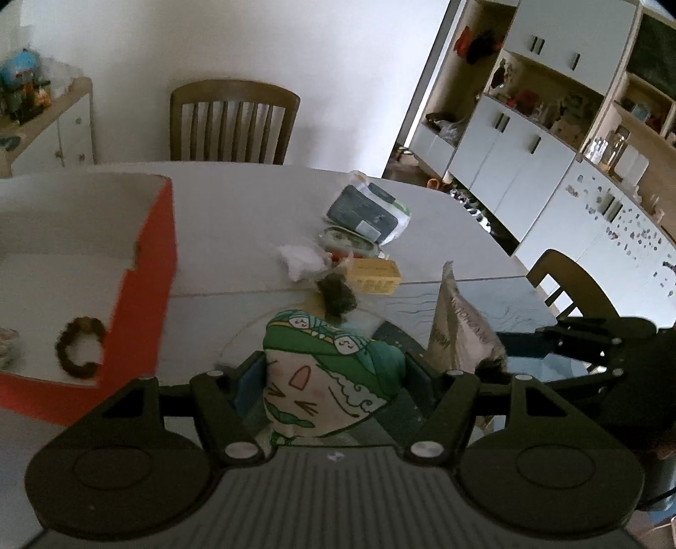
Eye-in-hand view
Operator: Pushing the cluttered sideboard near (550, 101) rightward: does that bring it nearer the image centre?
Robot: no
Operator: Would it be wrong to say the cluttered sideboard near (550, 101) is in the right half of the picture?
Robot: no
